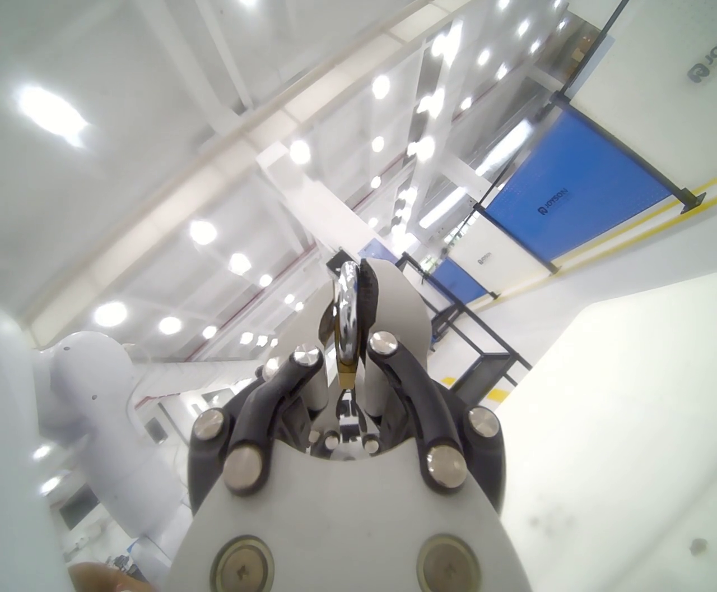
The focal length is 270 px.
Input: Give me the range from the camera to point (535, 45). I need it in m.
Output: around 3.849 m
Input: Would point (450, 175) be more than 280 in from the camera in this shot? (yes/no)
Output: no
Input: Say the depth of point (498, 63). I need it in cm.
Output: around 363.9 cm
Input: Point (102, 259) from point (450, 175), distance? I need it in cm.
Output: around 482.6 cm
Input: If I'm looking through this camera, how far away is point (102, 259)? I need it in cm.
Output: around 218.6 cm
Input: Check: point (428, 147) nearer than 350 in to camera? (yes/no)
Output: yes
